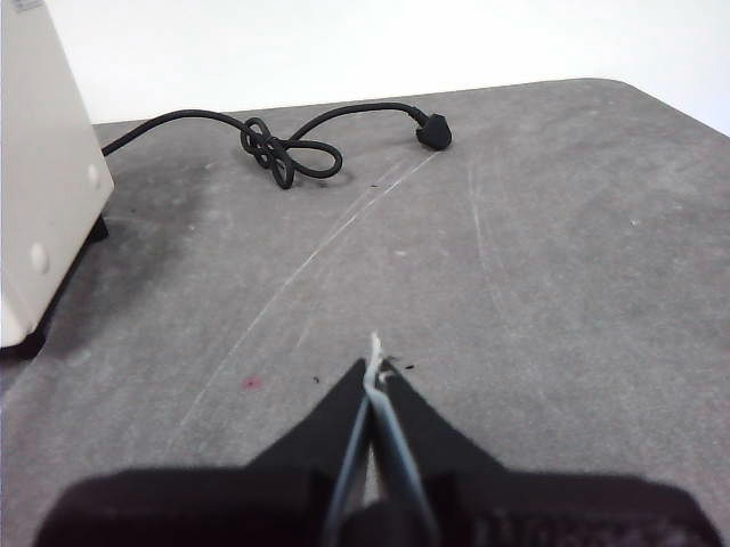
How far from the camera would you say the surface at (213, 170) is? 52.9 centimeters.
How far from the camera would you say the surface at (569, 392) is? 26.4 centimeters.
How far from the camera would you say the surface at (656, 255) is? 35.9 centimeters.
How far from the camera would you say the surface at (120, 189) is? 50.0 centimeters.
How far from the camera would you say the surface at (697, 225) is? 38.8 centimeters.
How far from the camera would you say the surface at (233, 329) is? 31.9 centimeters.
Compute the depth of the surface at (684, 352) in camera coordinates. About 28.3 centimeters.
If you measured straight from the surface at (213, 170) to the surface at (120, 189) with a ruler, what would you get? 8.9 centimeters
